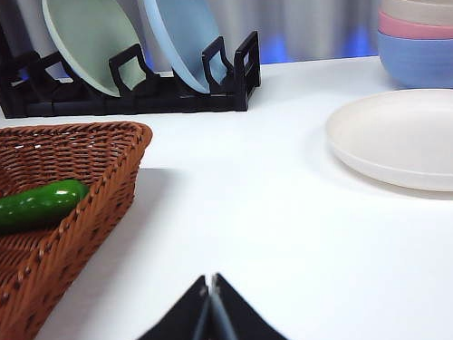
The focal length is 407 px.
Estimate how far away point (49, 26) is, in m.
0.535
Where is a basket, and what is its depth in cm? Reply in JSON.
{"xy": [69, 225], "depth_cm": 26.2}
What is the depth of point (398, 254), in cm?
28.7
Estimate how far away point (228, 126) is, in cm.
52.9
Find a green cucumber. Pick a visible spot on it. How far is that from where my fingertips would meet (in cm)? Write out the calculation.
Where the fingertips would meet: pixel (210, 285), depth ≈ 13.4 cm
Green cucumber: pixel (27, 208), depth ≈ 33.3 cm
Ahead = object depth - fingertip depth = 33.3 - 13.4 = 19.9 cm
Right of the fingertips ≈ -14.9 cm
Down from the fingertips ≈ -2.4 cm
Distance = √(ahead² + right² + down²) = √(19.9² + (-14.9)² + (-2.4)²) = 25.0 cm
